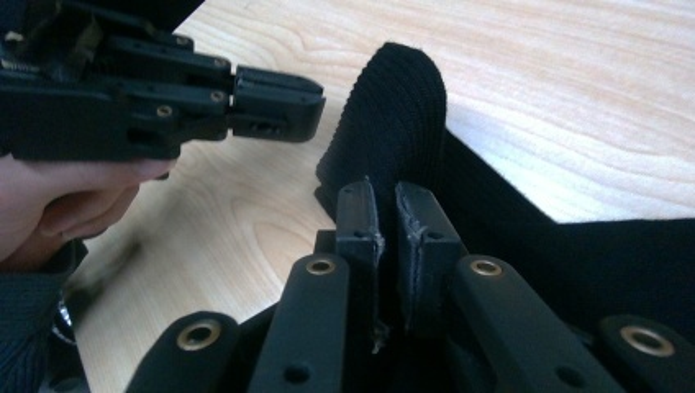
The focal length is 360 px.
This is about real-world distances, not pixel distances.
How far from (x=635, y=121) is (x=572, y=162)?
3.1cm

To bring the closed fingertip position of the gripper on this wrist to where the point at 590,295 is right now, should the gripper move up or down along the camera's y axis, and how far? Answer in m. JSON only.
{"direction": "down", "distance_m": 0.023}

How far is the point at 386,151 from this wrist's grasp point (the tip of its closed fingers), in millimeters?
21

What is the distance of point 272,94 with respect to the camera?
0.494ft

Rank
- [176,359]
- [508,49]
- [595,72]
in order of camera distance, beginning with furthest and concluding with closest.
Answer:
1. [508,49]
2. [595,72]
3. [176,359]

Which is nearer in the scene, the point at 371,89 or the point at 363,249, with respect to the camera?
the point at 363,249

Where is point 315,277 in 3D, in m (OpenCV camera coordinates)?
(-0.006, 0.015, 0.067)

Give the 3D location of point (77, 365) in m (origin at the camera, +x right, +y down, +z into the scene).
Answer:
(-0.160, 0.101, 0.211)

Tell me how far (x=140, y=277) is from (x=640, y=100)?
0.280 m

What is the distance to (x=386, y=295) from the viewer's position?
90 millimetres

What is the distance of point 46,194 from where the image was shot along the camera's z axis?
0.137 meters

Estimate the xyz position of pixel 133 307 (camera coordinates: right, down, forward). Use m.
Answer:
(-0.127, 0.066, 0.210)

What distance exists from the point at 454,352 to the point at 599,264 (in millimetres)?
71

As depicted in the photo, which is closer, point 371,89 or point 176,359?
point 176,359

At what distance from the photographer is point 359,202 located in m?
0.092

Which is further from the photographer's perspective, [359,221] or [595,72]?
[595,72]

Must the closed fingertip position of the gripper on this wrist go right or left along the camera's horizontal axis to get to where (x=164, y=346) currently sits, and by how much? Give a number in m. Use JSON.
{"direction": "left", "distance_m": 0.037}

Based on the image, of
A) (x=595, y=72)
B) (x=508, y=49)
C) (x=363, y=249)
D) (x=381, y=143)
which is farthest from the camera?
(x=508, y=49)

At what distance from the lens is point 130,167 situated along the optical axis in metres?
0.141

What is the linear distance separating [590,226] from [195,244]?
201 mm

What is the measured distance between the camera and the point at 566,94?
0.168 metres

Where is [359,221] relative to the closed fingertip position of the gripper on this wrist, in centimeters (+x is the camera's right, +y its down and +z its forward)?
(-0.6, -0.1, -3.0)

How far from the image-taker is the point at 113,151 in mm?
128

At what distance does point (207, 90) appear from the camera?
0.460 ft

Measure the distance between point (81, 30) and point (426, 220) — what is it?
13.9 centimetres

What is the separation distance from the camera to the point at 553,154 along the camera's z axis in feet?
0.514

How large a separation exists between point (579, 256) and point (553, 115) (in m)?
0.080
